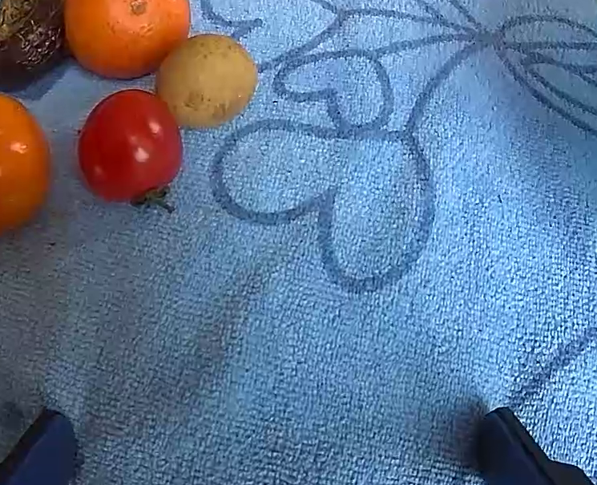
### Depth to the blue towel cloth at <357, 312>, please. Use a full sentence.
The camera is separated from the blue towel cloth at <357, 312> by 0.114 metres.

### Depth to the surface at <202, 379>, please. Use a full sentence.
The camera is separated from the surface at <202, 379> by 0.106 metres.

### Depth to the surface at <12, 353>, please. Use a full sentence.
The camera is separated from the surface at <12, 353> by 0.106 metres.

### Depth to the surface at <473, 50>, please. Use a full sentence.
The camera is separated from the surface at <473, 50> by 0.151 metres.

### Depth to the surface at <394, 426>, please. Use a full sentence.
The camera is separated from the surface at <394, 426> by 0.104 metres.

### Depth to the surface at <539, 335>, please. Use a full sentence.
The camera is separated from the surface at <539, 335> by 0.113 metres.

